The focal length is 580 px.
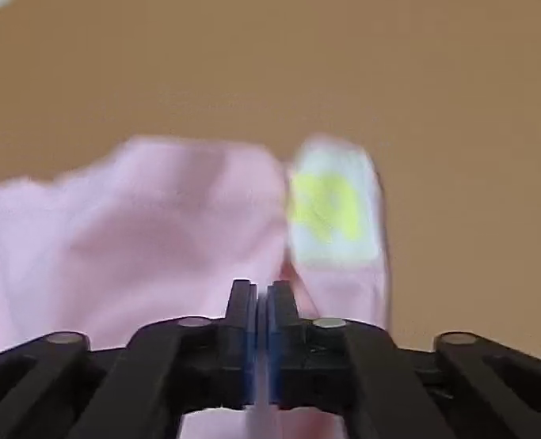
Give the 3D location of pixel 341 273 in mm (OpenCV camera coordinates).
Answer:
(22, 17, 180)

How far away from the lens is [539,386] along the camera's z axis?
7.8cm

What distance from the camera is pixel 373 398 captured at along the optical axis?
75 millimetres

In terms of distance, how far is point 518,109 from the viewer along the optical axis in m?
0.192

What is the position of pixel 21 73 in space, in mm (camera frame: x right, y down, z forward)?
(-145, -82, 312)

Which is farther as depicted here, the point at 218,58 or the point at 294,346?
the point at 218,58

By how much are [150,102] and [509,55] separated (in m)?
0.155

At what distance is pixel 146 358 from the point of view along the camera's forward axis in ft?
0.283

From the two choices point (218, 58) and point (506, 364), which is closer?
point (506, 364)

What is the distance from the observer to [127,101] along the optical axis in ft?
0.866

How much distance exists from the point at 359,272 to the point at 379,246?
0.011m

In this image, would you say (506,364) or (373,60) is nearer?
(506,364)

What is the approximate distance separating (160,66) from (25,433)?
0.227 metres

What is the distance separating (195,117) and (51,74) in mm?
112

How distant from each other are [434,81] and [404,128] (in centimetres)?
2.5

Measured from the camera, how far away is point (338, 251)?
0.184m

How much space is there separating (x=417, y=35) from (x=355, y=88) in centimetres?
3.7

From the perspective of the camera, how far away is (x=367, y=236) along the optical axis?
0.185m

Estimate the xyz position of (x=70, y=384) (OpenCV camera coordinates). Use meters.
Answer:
(-0.030, 0.025, 0.083)

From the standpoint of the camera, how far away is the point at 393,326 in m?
0.169

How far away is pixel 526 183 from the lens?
17.7 cm
